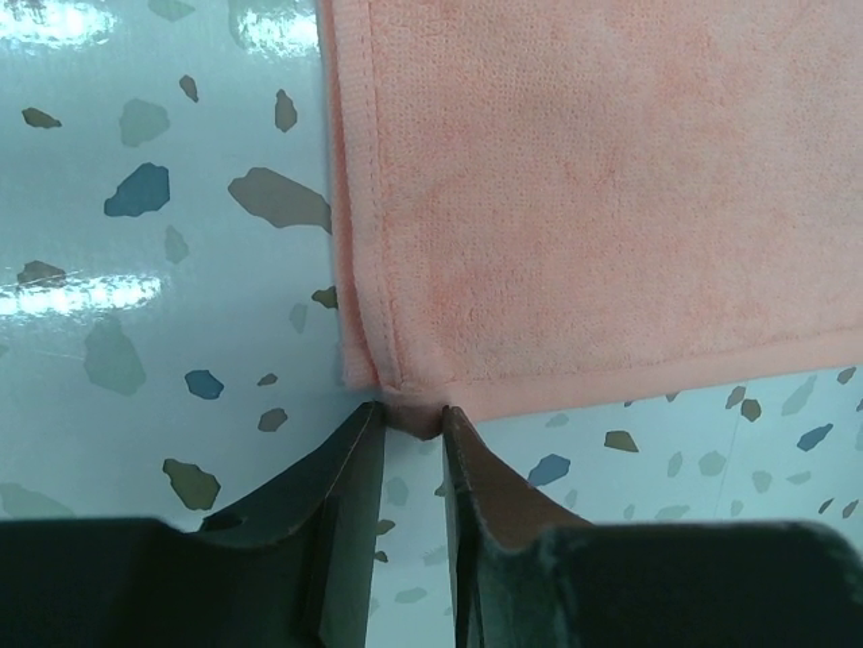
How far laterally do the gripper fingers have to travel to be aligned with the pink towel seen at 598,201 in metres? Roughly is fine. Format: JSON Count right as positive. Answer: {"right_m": 0.05}
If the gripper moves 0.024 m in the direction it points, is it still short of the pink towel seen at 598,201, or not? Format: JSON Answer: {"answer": true}
